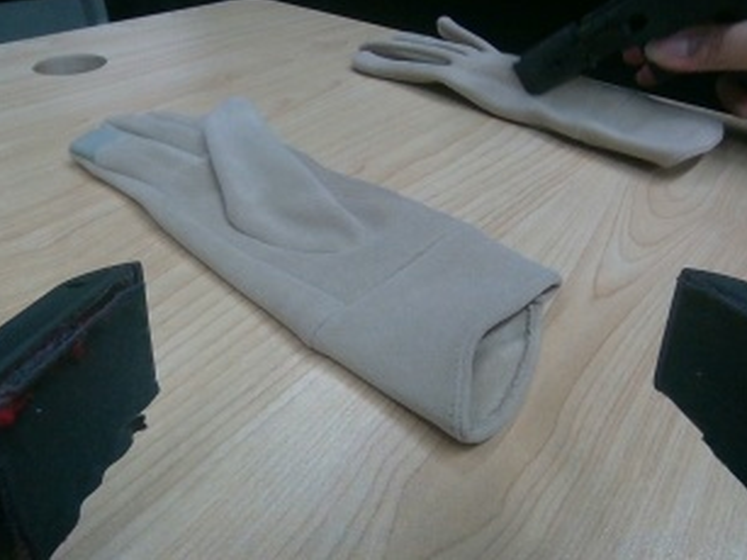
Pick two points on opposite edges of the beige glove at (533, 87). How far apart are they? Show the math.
True size ≈ 22.0 cm
Opposite edges: (393, 41), (712, 146)
Apparent size = √((712 − 393)² + (146 − 41)²) = 336 px
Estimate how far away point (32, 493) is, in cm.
6.3
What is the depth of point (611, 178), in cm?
27.1
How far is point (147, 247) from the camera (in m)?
0.21
